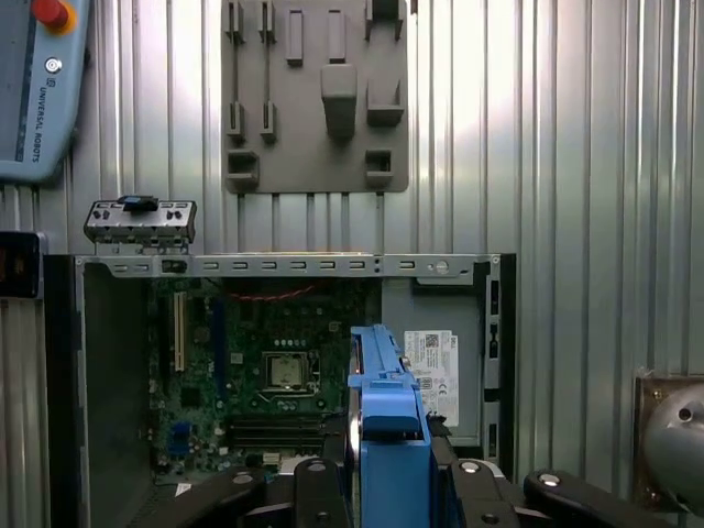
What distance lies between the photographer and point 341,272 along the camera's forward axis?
0.327 metres

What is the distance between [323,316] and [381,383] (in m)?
0.335

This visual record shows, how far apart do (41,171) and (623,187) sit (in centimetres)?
64.8

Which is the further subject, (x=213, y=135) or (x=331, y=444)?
(x=213, y=135)

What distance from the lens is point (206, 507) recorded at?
9.5cm

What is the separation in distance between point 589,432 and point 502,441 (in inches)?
9.51

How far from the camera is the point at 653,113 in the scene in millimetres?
498

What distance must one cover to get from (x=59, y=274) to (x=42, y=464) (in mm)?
322

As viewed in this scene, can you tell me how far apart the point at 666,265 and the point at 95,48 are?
2.310 ft

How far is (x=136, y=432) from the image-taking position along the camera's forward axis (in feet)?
1.508

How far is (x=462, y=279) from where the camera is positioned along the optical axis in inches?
12.97

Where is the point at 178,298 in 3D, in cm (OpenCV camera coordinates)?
(-18.9, 3.2, 47.5)

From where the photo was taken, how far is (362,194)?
19.60 inches

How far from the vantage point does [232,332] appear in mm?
485

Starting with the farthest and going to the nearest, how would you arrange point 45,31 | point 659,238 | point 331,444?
point 659,238
point 45,31
point 331,444

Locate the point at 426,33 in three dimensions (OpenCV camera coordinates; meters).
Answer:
(0.085, -0.270, 0.494)

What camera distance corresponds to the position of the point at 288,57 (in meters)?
0.476

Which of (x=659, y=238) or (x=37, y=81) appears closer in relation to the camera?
(x=37, y=81)

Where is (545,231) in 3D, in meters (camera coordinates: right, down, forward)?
(0.223, -0.044, 0.500)

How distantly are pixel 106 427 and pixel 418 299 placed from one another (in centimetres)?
29.2

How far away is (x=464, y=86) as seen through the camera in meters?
0.496

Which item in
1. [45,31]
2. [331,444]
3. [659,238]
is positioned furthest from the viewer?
[659,238]
